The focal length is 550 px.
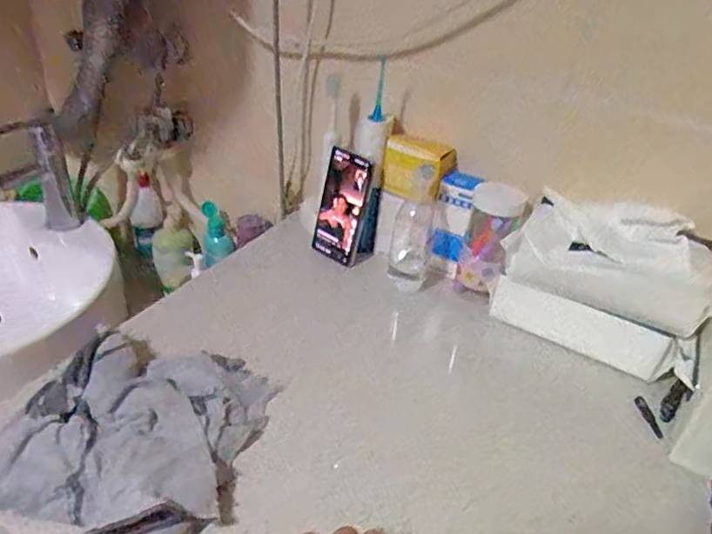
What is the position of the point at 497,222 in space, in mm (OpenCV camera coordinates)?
(179, -57, 699)

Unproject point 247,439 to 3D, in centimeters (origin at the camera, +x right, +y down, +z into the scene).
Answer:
(-10.4, 16.6, 53.2)

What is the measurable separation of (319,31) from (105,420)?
57.2 centimetres

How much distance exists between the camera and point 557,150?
787mm

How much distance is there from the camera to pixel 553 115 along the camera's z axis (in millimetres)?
759

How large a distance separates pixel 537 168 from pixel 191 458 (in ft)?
2.002

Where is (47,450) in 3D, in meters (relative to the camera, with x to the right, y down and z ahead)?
(-0.264, 0.156, 0.473)

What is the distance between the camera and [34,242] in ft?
3.161

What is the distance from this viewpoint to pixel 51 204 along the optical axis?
112.3 cm

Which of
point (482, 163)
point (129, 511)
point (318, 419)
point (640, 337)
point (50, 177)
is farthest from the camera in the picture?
point (50, 177)

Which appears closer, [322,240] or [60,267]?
[322,240]

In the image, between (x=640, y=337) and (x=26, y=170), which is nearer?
(x=640, y=337)

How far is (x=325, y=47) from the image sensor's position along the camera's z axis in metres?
0.787

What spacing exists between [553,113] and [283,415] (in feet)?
1.756

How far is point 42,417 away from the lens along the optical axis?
0.512 metres

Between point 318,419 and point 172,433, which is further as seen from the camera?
point 318,419

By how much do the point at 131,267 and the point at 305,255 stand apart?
483 millimetres

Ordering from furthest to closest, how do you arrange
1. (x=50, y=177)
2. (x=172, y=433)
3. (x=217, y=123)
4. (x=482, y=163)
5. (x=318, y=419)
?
(x=50, y=177)
(x=217, y=123)
(x=482, y=163)
(x=318, y=419)
(x=172, y=433)

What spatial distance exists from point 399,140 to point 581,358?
36.1 cm

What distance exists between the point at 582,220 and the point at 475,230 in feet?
0.430

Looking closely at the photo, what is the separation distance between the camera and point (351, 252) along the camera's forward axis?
2.584 feet

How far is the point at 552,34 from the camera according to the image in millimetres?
678

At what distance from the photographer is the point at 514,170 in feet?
2.698
